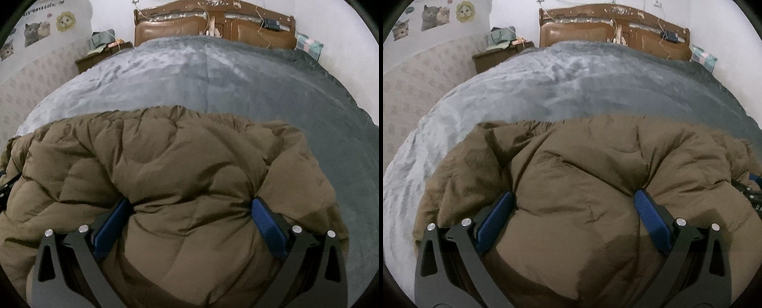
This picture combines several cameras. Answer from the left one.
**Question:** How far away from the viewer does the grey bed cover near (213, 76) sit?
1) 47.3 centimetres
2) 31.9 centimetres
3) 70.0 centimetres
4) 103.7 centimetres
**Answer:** 1) 47.3 centimetres

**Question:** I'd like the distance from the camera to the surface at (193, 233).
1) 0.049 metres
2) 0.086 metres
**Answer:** 2) 0.086 metres

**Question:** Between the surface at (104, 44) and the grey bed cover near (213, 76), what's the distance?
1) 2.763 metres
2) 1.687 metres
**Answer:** 2) 1.687 metres

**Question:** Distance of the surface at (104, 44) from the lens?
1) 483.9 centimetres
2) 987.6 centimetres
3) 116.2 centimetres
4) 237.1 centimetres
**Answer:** 3) 116.2 centimetres

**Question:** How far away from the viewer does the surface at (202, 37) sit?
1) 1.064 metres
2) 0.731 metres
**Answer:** 1) 1.064 metres

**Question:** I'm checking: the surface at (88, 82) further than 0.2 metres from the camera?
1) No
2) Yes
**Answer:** 2) Yes

